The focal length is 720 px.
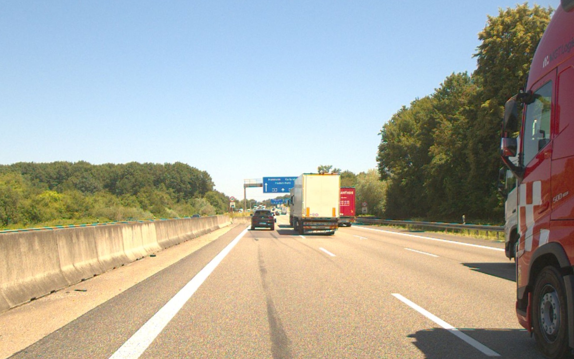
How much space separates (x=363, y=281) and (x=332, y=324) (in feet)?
19.9

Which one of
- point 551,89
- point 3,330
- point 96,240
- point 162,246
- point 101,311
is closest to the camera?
point 551,89

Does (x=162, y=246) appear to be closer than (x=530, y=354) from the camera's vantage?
No

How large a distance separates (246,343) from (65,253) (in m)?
8.04

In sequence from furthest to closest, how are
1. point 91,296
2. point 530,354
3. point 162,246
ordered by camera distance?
point 162,246 > point 91,296 > point 530,354

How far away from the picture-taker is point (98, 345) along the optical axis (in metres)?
8.01

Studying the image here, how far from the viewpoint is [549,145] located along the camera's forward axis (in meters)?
7.43

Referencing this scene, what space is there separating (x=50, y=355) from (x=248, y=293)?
6203 millimetres

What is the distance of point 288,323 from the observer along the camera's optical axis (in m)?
9.98

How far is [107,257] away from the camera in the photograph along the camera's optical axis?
19.2 meters

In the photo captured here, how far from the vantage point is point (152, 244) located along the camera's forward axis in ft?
89.3

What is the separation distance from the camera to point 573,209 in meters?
7.20

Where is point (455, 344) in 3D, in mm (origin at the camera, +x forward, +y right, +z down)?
(8361, 1974, 1836)

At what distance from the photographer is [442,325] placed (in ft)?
31.8

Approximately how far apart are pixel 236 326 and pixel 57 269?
6.32 m

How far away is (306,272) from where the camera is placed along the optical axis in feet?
59.9

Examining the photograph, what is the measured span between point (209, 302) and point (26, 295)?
3166 millimetres

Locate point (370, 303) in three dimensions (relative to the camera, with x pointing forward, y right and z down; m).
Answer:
(12.04, 1.40, 2.00)

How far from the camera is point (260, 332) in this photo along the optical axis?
910 centimetres

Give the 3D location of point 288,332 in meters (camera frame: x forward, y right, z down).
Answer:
(9.17, 0.02, 1.87)

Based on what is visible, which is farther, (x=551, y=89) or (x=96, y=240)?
(x=96, y=240)

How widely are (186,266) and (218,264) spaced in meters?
1.33

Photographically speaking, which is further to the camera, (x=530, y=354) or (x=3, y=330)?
(x=3, y=330)
